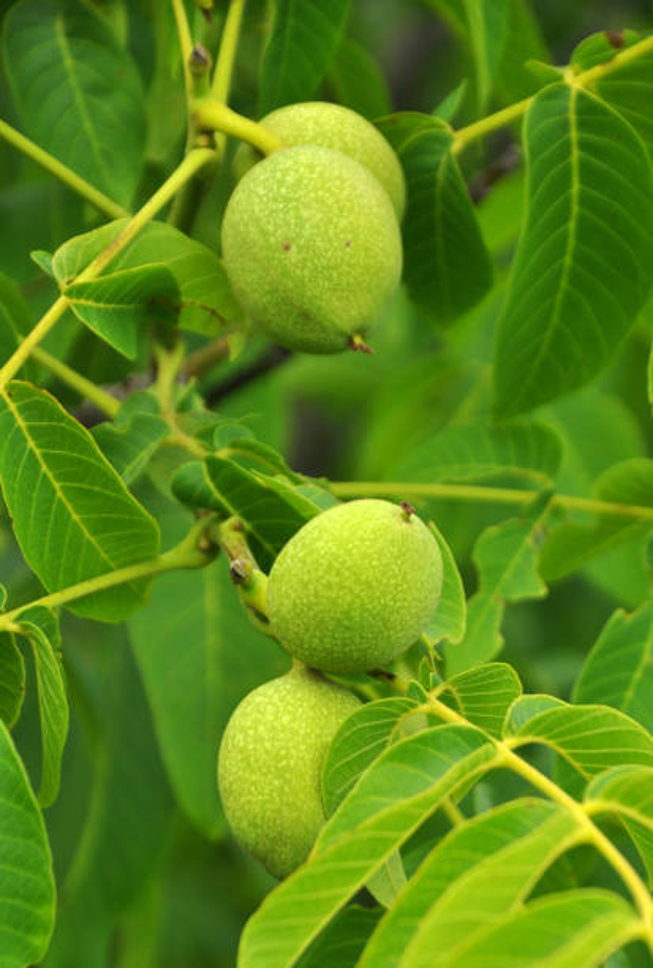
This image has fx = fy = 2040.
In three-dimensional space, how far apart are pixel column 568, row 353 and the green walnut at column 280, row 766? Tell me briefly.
Close to 15.3 centimetres.
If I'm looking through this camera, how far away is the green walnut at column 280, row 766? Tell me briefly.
The depth is 46.3 centimetres.
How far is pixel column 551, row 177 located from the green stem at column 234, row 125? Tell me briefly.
roughly 8.4 centimetres
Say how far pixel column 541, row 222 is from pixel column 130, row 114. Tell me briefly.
Somewhere around 13.7 centimetres.
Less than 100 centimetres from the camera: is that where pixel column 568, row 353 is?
yep
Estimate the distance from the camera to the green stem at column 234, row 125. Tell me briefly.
I'd say 53.5 centimetres.
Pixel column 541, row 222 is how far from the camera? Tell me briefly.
Close to 53.2 centimetres.
